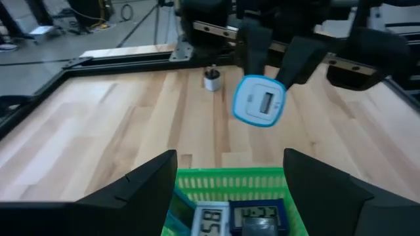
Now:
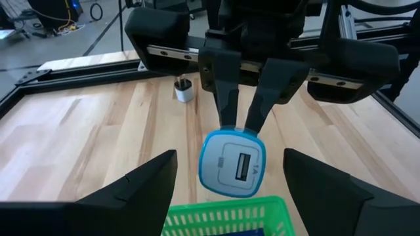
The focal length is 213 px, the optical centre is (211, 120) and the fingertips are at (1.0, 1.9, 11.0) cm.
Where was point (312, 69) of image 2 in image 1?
[332, 53]
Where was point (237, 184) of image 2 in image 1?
[261, 116]
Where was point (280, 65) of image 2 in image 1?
[303, 41]
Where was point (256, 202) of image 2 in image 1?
[274, 171]
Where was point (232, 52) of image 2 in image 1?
[265, 28]
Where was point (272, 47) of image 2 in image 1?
[298, 30]
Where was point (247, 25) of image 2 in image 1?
[280, 8]
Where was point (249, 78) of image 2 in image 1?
[275, 59]
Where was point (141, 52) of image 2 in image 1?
[188, 27]
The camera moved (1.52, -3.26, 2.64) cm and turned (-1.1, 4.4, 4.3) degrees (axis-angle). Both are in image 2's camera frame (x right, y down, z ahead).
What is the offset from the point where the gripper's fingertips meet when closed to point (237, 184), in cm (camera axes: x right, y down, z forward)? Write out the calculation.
Match in image 1: (261, 116)
Lens distortion: small
Corrected for the turn = (261, 116) rotated by (1.1, -4.4, -4.3) degrees = (243, 109)
Shift in y = 109 - 184 = -75 px
Pixels from centre = 109 - 120 = -11 px
Depth = (focal length * move down - pixels from centre * move ahead) / shift = (213 * (-3.26) - (-11) * 2.64) / (-75) = (-694.38 - (-29.04)) / (-75) = -665.34 / (-75) = 8.9 cm
Right of the camera = (x - centre x) * depth / focal length = (237 - 211) * 8.9 / 213 = 1.1 cm
Down from the camera = (y - centre y) * depth / focal length = (184 - 120) * 8.9 / 213 = 2.7 cm
Offset = (right, down, depth) - fingertips = (1.1, 2.7, 8.9) - (1.0, 1.9, 11.0) = (0.1, 0.8, -2.1) cm
If I closed now, would that point be between the fingertips? yes
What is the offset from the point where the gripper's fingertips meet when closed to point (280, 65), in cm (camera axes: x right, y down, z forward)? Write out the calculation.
Match in image 1: (303, 41)
Lens distortion: small
Corrected for the turn = (303, 41) rotated by (1.1, -4.4, -4.3) degrees = (279, 33)
Shift in y = 33 - 65 = -32 px
Pixels from centre = 33 - 120 = -87 px
Depth = (focal length * move down - pixels from centre * move ahead) / shift = (213 * (-3.26) - (-87) * 2.64) / (-32) = (-694.38 - (-229.68)) / (-32) = -464.7 / (-32) = 14.5 cm
Right of the camera = (x - centre x) * depth / focal length = (280 - 211) * 14.5 / 213 = 4.7 cm
Down from the camera = (y - centre y) * depth / focal length = (65 - 120) * 14.5 / 213 = -3.7 cm
Offset = (right, down, depth) - fingertips = (4.7, -3.7, 14.5) - (1.0, 1.9, 11.0) = (3.7, -5.6, 3.5) cm
If I closed now, would that point be between the fingertips? no
